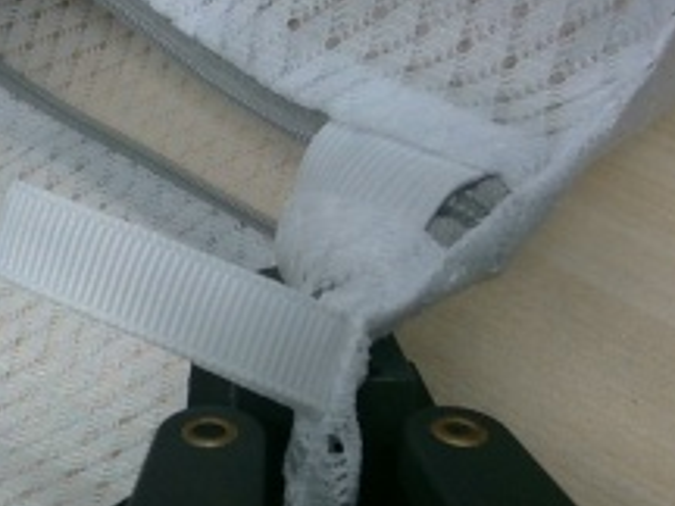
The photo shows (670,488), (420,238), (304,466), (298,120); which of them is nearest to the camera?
(304,466)

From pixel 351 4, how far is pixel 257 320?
0.095 metres

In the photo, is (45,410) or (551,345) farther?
(551,345)

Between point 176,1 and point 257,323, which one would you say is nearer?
point 257,323

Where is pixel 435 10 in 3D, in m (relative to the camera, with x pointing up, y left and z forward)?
(0.051, -0.020, 0.149)

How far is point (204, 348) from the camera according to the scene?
82 mm

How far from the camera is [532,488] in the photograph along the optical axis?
0.065 m

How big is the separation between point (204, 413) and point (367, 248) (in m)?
0.036

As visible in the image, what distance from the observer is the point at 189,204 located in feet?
0.428

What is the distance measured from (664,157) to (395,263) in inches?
3.17

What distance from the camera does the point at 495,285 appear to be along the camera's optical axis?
0.134 m

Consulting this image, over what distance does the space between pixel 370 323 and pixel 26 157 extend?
96 mm

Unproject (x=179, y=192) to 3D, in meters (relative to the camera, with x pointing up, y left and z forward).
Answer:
(0.012, 0.031, 0.132)

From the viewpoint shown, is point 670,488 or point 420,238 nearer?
point 420,238

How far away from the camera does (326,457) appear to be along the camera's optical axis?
3.02 inches

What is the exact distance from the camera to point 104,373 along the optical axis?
11.3 cm

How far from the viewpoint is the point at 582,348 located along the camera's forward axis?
0.130 m

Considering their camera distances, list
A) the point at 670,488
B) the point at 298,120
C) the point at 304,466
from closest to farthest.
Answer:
1. the point at 304,466
2. the point at 670,488
3. the point at 298,120

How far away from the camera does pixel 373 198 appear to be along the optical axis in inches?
4.34

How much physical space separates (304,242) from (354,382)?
0.096 ft

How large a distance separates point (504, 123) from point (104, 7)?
98 mm

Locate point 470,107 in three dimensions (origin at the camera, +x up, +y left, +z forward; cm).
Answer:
(2.9, -2.6, 14.2)

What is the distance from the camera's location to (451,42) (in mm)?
147
